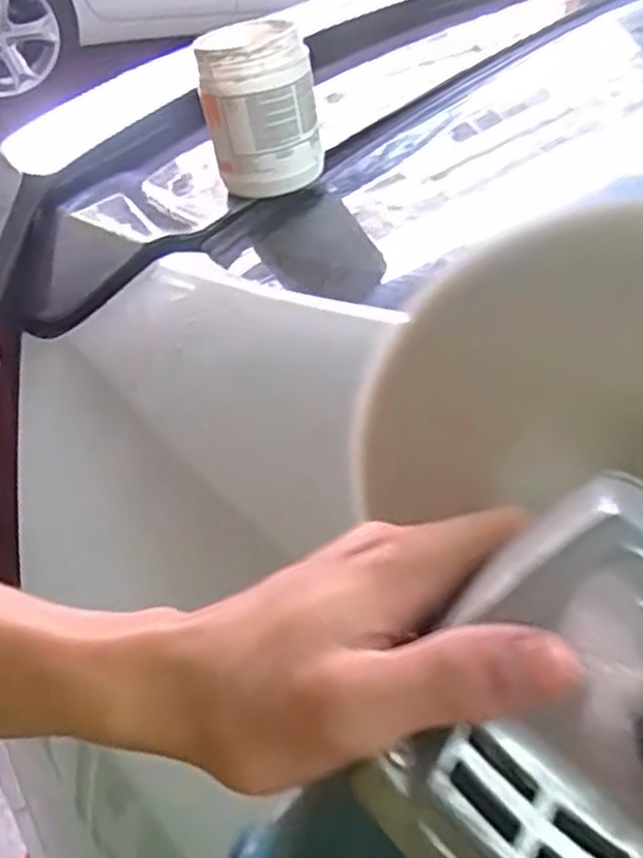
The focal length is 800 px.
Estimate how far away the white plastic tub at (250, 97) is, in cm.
73.3
